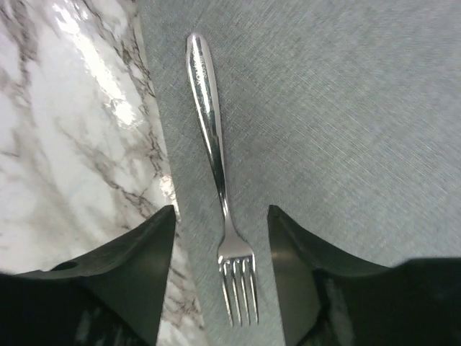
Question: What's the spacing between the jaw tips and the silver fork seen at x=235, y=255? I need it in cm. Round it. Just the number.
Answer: 7

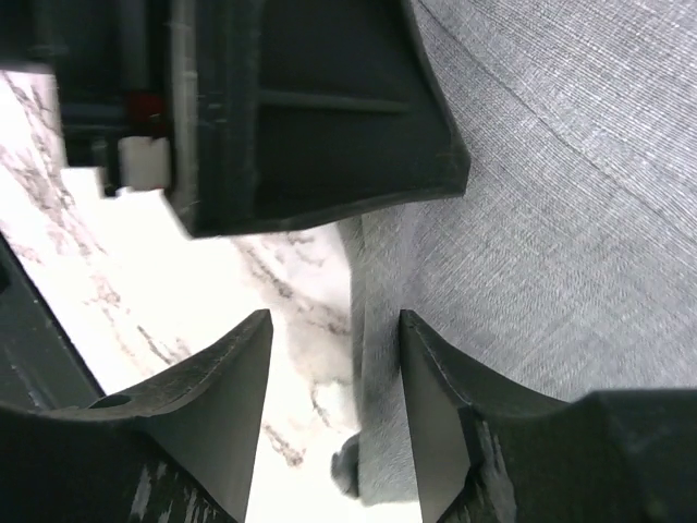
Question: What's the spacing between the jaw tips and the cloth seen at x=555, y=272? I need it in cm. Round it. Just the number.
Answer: 8

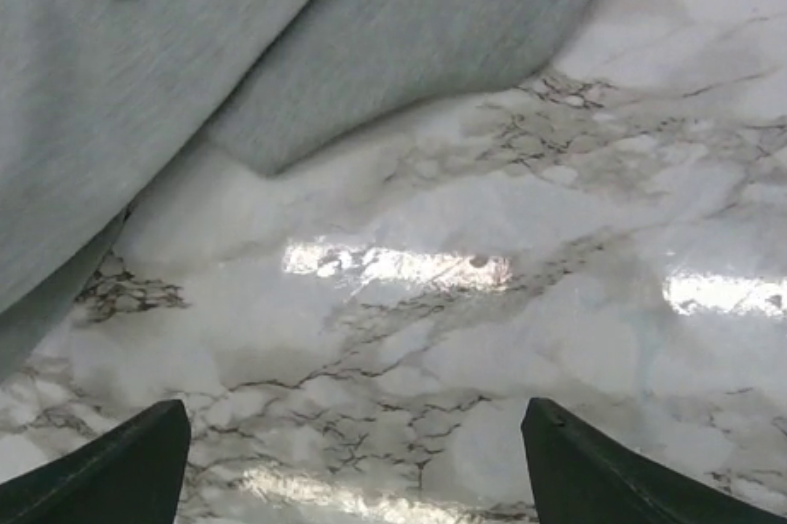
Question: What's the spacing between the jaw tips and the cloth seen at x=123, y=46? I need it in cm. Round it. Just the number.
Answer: 25

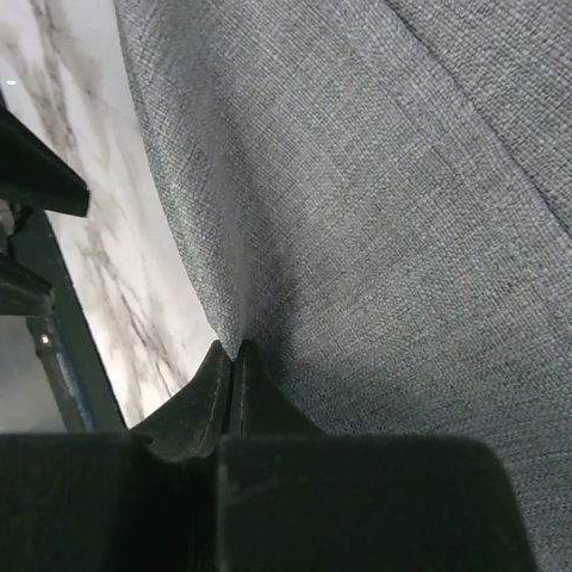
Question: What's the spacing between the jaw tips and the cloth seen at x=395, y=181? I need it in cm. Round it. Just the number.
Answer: 7

